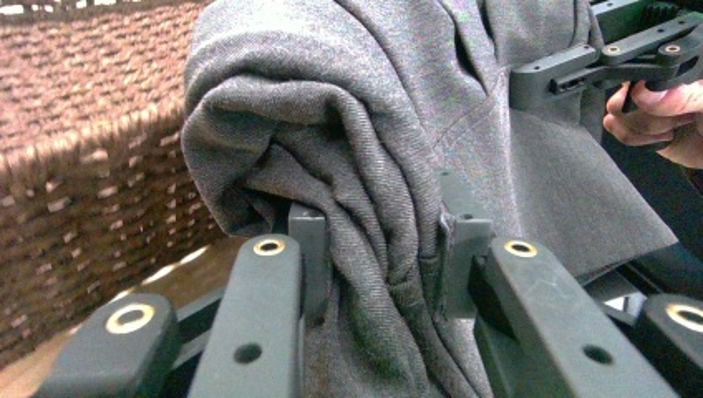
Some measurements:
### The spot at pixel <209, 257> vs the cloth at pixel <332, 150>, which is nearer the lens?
The cloth at pixel <332, 150> sits closer.

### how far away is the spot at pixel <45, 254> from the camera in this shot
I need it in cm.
15.4 cm or so.

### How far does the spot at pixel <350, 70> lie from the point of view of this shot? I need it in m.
Its depth is about 0.080 m.

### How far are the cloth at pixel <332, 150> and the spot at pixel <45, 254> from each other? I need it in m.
Around 0.148 m, point to point.

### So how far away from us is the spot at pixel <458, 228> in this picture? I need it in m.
I'd estimate 0.078 m.

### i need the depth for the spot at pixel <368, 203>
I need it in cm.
8.4 cm or so.

